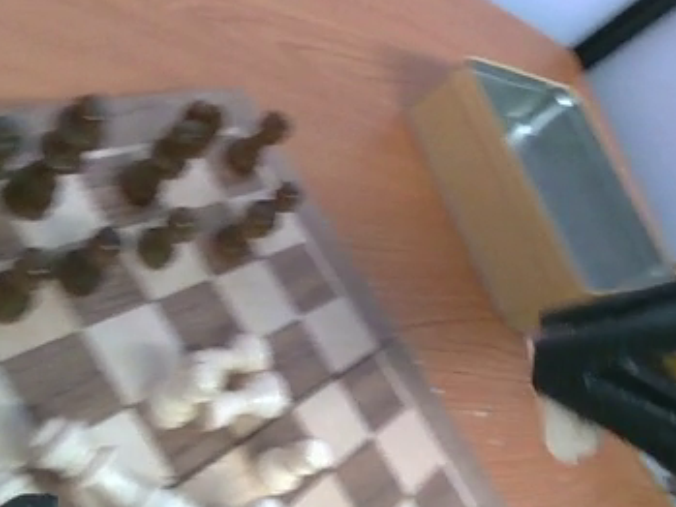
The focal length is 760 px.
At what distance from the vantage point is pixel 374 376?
0.33 meters

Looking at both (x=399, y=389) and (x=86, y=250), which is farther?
(x=399, y=389)

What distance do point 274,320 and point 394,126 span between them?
237 mm

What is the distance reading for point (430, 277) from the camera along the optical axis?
44.9 cm

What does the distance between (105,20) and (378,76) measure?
0.690ft

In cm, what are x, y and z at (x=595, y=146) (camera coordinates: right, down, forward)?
(21.3, -8.9, 61.4)

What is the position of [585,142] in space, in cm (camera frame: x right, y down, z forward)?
(20.6, -9.2, 61.8)

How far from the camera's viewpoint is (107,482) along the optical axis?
0.22 m

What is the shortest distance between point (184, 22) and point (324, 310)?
0.18 metres

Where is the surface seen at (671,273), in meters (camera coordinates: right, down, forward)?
(0.260, 0.016, 0.573)

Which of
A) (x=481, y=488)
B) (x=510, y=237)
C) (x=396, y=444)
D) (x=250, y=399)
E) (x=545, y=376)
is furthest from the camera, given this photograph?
(x=510, y=237)

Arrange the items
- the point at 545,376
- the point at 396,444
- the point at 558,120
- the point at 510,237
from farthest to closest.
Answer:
the point at 558,120
the point at 510,237
the point at 396,444
the point at 545,376

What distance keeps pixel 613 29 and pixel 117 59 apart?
71.5 cm

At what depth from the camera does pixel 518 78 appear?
563 mm

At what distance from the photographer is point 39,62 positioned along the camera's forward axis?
12.98 inches

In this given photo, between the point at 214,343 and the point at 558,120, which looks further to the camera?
the point at 558,120

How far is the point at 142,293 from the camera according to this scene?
0.27 meters

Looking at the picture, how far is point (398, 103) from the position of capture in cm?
52.9

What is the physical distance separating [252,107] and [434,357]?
6.45 inches

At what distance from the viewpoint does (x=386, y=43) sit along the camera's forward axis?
56.4 centimetres

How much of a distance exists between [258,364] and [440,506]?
111 millimetres

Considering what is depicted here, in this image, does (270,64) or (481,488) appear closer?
(481,488)

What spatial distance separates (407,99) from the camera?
54.1 cm
